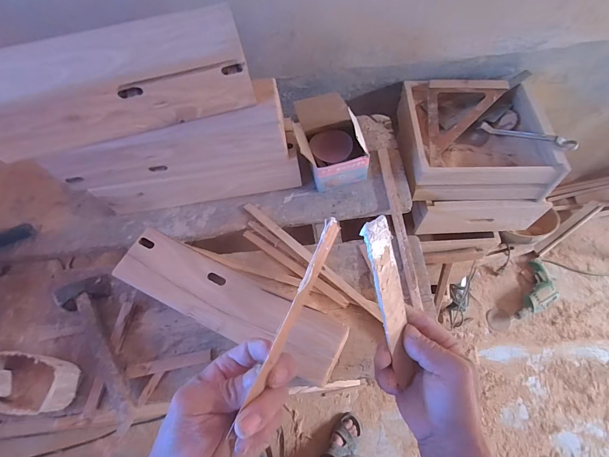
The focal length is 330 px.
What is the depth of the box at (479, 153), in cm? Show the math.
Edge pixels: (399, 149), (563, 150)
Real size ≈ 46.3 cm
Size in pixels = √((563 − 399)² + (150 − 149)²) = 164 px
Depth = focal length × real size / size in pixels = 330 × 46.3 / 164 = 93.2 cm
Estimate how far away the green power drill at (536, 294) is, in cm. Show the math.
Edge pixels: (535, 258), (520, 319)
Real size ≈ 26.6 cm
Size in pixels = √((535 − 520)² + (319 − 258)²) = 63 px
Depth = focal length × real size / size in pixels = 330 × 26.6 / 63 = 139.3 cm
